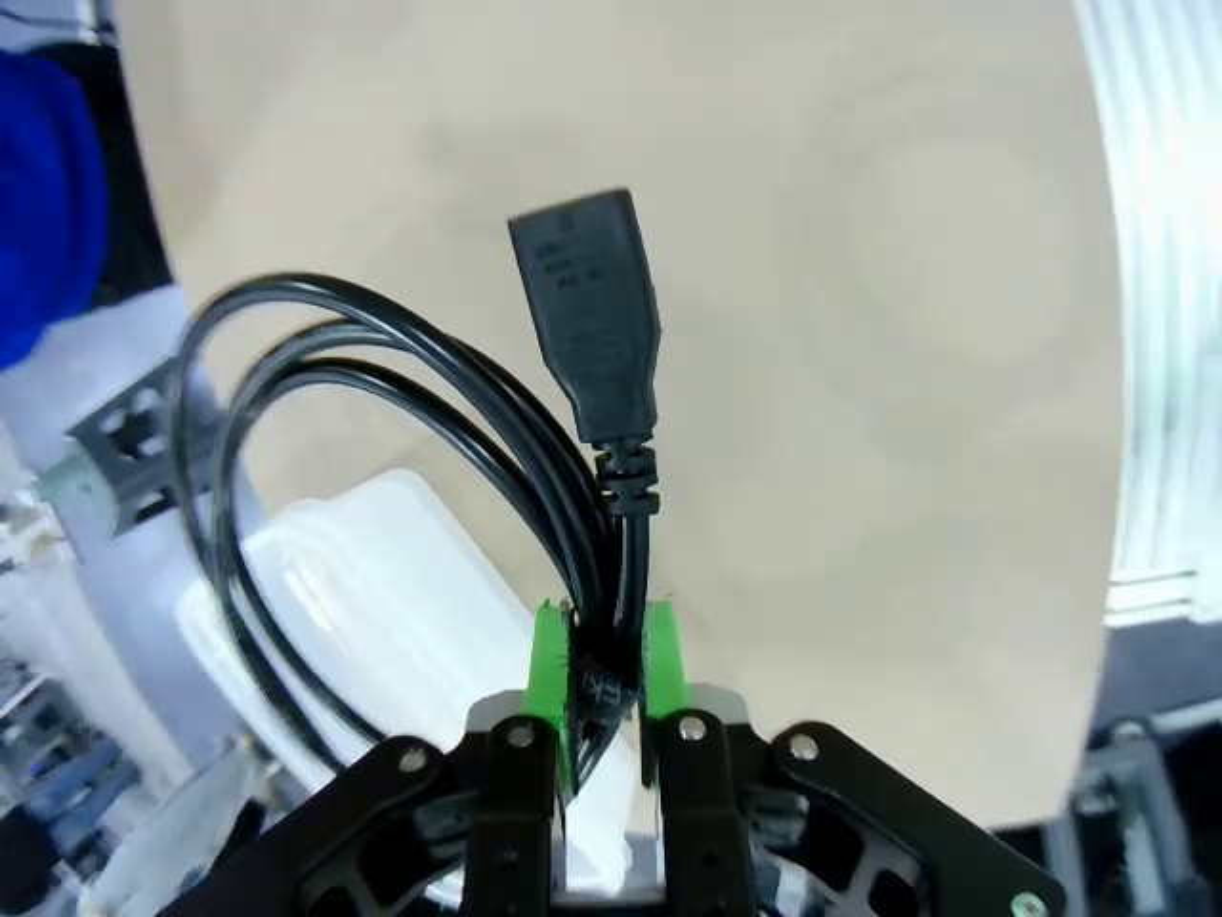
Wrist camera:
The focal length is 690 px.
From the image, the width of the chunky plug is estimated at 2.3 cm.
Based on the photo, the length of the chunky plug is estimated at 4.6 cm.
